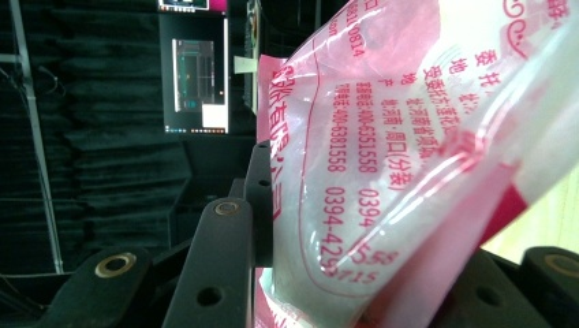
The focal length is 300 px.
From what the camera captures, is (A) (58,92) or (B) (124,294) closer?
(B) (124,294)

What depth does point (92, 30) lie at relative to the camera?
2.79 meters

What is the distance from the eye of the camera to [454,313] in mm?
51

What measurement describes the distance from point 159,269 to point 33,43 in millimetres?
3810

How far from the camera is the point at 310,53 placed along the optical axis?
4.27 inches

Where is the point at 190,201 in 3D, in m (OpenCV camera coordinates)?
(-0.783, 0.295, 2.341)

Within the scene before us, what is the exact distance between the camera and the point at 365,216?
0.213 feet

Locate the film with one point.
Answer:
[410,157]

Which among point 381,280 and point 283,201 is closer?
point 381,280

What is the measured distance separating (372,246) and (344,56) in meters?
0.07

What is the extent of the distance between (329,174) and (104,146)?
354.0 cm

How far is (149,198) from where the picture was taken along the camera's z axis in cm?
313.8

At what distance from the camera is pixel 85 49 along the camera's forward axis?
9.299 ft

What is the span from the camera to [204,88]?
265.2 cm

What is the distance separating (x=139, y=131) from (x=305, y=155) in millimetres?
3294

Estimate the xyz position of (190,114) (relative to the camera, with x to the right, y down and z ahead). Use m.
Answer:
(-0.909, -0.460, 2.718)

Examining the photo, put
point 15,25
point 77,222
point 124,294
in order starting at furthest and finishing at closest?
point 77,222
point 15,25
point 124,294

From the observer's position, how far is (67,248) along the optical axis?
10.605 feet
